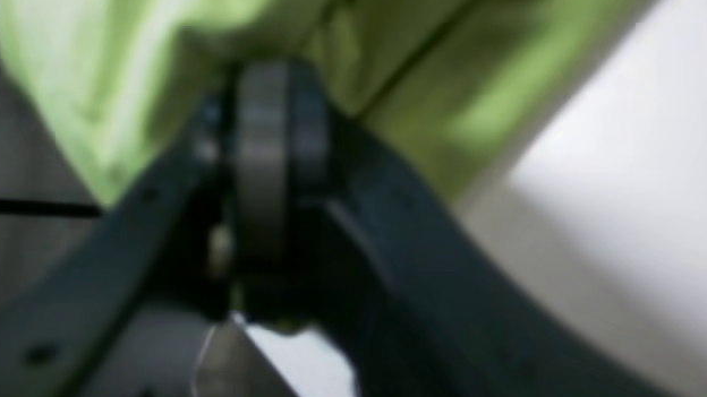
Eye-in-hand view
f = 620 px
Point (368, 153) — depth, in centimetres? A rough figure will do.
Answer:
9
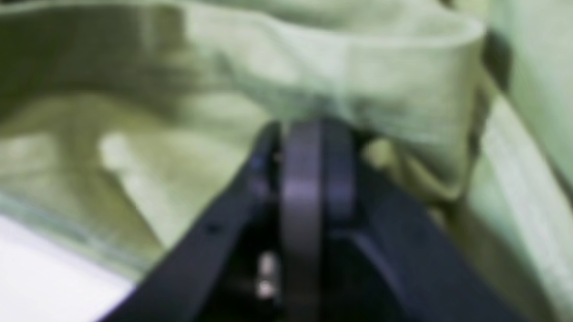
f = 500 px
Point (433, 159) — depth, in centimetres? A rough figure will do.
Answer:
11
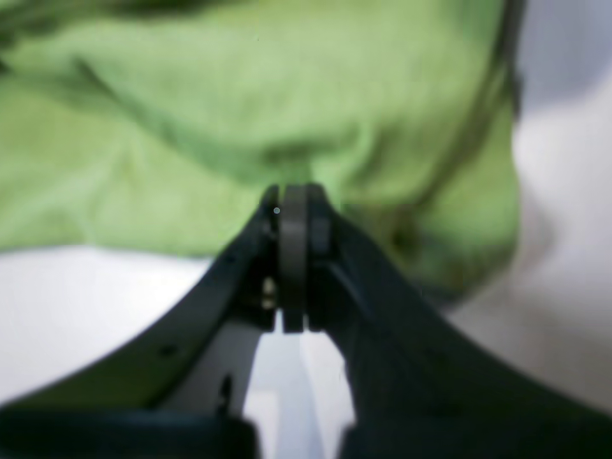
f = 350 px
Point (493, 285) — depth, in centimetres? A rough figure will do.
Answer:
14
